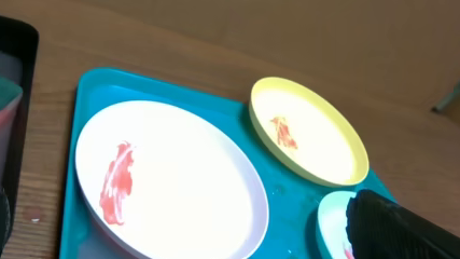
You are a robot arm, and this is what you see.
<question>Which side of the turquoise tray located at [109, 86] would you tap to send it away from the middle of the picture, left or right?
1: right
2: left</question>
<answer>1</answer>
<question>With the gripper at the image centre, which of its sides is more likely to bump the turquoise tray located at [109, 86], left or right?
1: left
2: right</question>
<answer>1</answer>
